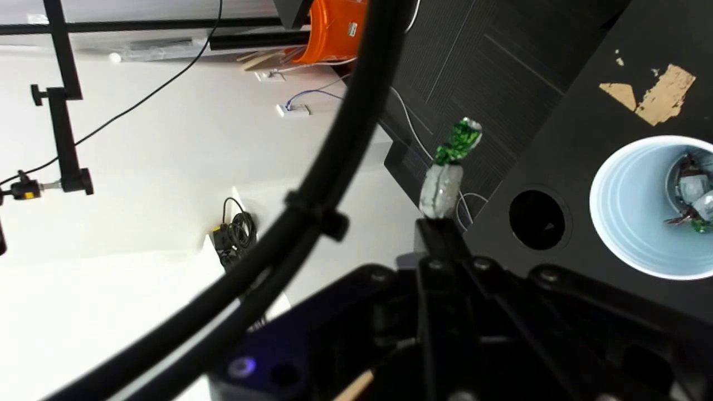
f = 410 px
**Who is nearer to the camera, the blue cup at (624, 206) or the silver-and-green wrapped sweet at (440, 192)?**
the silver-and-green wrapped sweet

